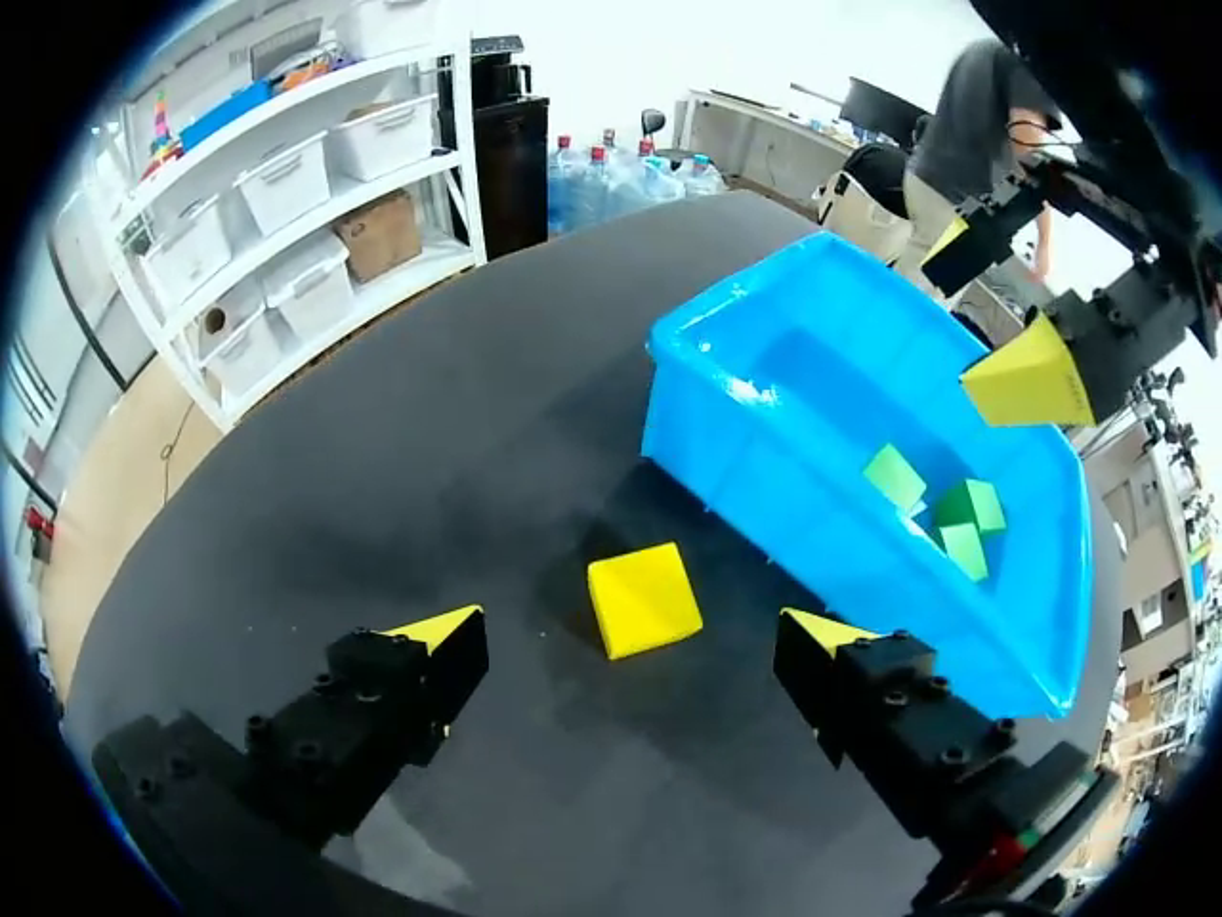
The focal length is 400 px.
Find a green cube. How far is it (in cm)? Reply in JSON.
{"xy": [888, 469], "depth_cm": 14.9}
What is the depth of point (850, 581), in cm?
12.5
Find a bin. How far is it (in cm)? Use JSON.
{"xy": [812, 362], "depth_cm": 22.5}
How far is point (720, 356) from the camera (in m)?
0.168
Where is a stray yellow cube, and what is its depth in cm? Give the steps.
Position in the image: (642, 597)
Edge pixels: (596, 613), (690, 585)
Span in the image = sqrt((690 - 596)**2 + (613 - 585)**2) = 98 px
Physical span ~ 3.1 cm
Depth = focal length * physical span / span in the image = 400 * 3.1 / 98 = 12.7 cm
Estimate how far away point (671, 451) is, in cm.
16.2
